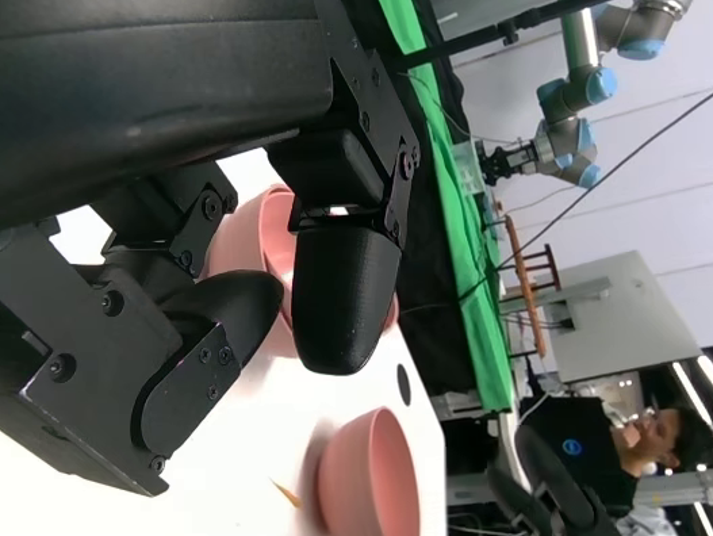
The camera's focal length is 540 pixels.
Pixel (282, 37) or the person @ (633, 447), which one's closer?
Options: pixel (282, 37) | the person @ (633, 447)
pixel (282, 37)
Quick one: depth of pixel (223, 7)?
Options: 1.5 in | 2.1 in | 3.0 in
3.0 in
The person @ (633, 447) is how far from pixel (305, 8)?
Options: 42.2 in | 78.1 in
78.1 in
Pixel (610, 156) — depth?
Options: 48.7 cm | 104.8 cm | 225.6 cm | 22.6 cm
225.6 cm
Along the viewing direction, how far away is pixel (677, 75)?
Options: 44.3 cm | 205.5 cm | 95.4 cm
205.5 cm
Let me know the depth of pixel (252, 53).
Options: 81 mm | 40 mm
81 mm
